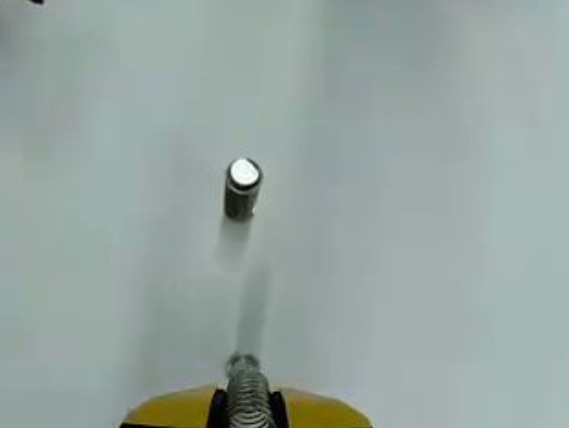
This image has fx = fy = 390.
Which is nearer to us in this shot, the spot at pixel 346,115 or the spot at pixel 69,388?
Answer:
the spot at pixel 69,388
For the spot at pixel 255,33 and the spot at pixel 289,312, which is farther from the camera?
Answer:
the spot at pixel 255,33
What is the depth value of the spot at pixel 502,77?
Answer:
27.1 centimetres
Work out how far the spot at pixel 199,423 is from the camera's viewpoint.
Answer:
8.3 centimetres
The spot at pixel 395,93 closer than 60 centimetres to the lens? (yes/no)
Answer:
yes
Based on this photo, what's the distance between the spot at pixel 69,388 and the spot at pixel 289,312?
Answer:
12.9 centimetres
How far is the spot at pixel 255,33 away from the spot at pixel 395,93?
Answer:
10.2 centimetres
